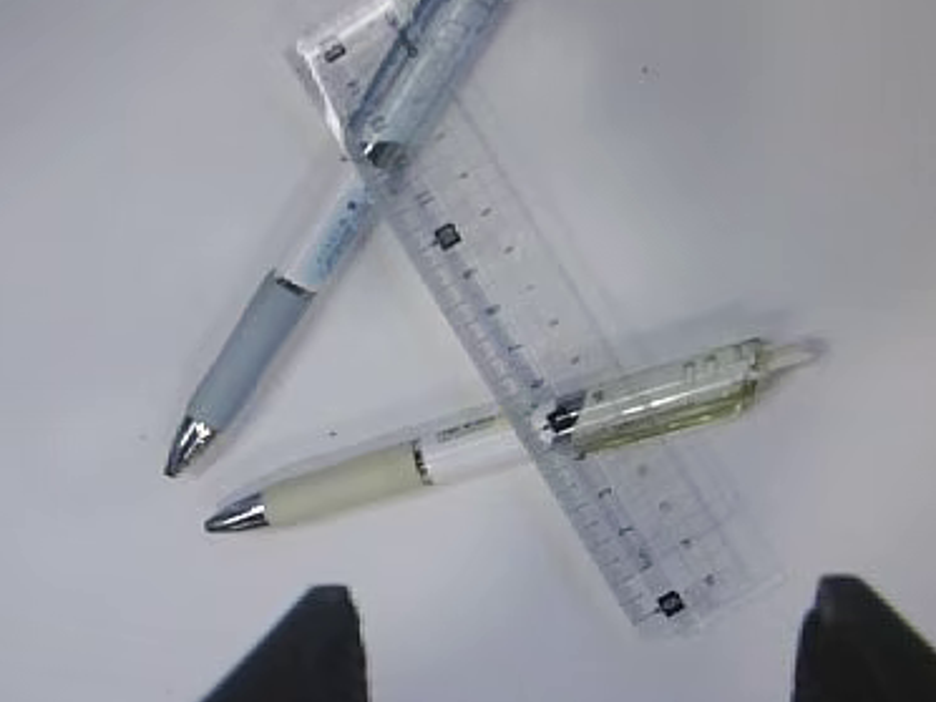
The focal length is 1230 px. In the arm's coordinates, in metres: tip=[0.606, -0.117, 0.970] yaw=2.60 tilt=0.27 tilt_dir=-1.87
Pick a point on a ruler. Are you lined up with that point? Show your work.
Ruler: at (660, 537)
Spot straight below the gripper: (607, 344)
Offset right in the image ~ 0.013 m
Offset up in the image ~ -0.047 m
Image right, in the arm's axes = (cos(yaw), sin(yaw)) = (cos(2.60), sin(2.60)) = (-0.857, 0.516)
Image up, in the arm's axes = (-sin(yaw), cos(yaw)) = (-0.516, -0.857)
Move = offset right * image right + offset up * image up = 0.013 * (-0.857, 0.516) + (-0.047) * (-0.516, -0.857) = (0.013, 0.047) m
New position = tip + move = (0.606, -0.117) + (0.013, 0.047) = (0.619, -0.070) m
Length of the move = sqrt(0.013**2 + 0.047**2) = 0.049 m
Lined up (within 0.02 m)? 0.049 >= 0.02, so no
